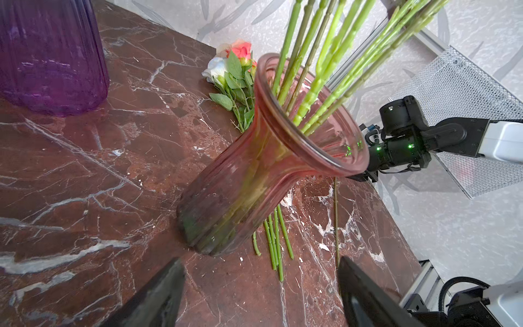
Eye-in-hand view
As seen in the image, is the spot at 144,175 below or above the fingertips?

In the image, the spot at 144,175 is above the fingertips.

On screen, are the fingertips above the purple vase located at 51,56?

No.

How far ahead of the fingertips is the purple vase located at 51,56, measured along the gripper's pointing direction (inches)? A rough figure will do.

Around 6 inches to go.

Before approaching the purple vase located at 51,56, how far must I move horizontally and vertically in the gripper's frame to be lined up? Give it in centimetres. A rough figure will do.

You'd move 21 centimetres to the left and 9 centimetres up.

